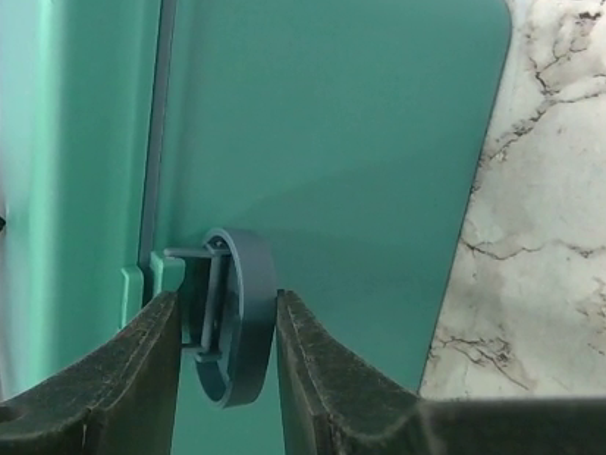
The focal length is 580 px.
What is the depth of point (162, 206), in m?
0.152
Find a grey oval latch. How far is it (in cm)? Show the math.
Pixel: (228, 291)
Edge pixels: (213, 229), (250, 401)
Span in the image = sqrt((250 - 213)^2 + (401 - 229)^2) = 176 px
Actual span ≈ 4.6 cm
Distance from the camera = focal length * actual span / span in the image = 580 * 4.6 / 176 = 15.2 cm
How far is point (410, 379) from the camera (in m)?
0.233
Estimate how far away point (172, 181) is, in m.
0.151
